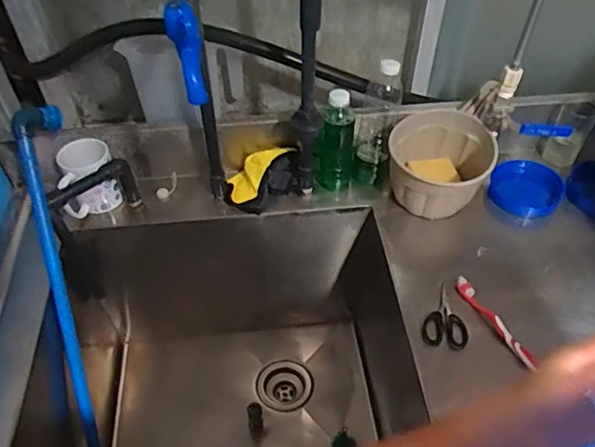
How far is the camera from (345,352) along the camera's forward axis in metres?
1.07

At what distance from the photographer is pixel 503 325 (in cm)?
70.2

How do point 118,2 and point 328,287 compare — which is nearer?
point 118,2

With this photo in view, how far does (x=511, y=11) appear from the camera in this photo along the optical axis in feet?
3.16

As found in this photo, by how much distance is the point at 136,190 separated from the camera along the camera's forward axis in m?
0.90

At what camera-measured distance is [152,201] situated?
3.018 ft

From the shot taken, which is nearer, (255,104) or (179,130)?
(179,130)

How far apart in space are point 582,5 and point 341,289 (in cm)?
70.4

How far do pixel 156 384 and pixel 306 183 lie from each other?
585 mm

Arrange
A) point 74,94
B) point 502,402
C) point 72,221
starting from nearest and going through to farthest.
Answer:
point 502,402, point 72,221, point 74,94

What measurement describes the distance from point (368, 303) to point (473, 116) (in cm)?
48.5

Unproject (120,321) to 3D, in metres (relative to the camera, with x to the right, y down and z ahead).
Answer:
(-0.382, 0.216, 1.084)

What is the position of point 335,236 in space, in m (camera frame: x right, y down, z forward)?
(0.073, 0.029, 0.975)

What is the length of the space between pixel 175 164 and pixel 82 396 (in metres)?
0.44

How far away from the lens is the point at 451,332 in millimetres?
709

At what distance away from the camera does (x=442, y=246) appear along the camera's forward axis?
0.87 m

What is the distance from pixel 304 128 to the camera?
840mm

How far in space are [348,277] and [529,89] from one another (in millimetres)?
520

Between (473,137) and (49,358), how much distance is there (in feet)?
2.51

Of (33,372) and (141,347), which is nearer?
(33,372)

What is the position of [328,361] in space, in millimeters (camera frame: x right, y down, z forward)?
(67, 302, 1070)

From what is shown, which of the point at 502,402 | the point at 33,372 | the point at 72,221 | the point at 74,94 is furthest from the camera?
the point at 74,94

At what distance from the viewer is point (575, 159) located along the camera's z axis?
0.95m
